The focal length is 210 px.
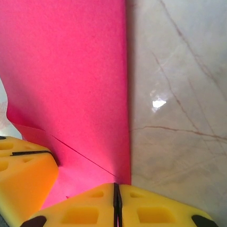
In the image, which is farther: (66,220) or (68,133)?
(68,133)

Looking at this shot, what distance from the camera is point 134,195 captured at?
0.257ft

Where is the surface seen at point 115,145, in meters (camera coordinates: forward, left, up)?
(0.079, -0.001, -0.012)

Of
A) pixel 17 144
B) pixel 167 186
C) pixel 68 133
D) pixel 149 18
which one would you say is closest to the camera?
pixel 149 18

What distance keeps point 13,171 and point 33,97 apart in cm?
3.7

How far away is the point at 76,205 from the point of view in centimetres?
7.0

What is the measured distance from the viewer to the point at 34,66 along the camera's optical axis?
0.298ft

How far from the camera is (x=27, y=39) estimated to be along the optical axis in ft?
0.27

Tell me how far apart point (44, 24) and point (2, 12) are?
0.089 ft

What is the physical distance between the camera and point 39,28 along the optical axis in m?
0.07

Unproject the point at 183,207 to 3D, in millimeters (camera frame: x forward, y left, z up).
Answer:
(67, -23, -30)

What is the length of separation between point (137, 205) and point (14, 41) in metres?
0.08

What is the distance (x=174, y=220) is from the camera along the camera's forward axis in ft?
0.20

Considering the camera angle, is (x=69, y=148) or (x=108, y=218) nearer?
(x=108, y=218)

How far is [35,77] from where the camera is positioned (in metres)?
0.10

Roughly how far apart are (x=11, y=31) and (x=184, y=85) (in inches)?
3.06

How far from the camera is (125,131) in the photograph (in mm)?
72
